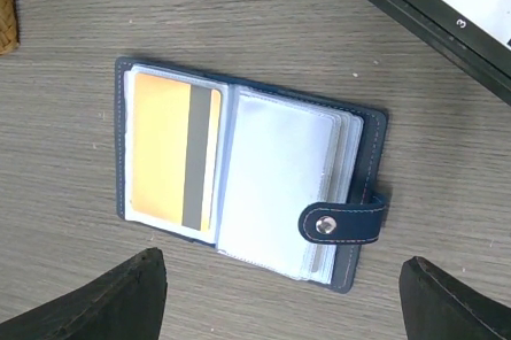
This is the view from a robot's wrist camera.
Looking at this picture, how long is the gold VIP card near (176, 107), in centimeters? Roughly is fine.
9 cm
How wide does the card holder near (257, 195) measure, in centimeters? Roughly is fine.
10 cm
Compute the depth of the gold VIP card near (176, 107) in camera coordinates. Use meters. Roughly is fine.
0.28 m
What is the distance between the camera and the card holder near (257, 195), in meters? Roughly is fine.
0.27 m
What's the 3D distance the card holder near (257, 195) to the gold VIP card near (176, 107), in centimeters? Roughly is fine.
7 cm
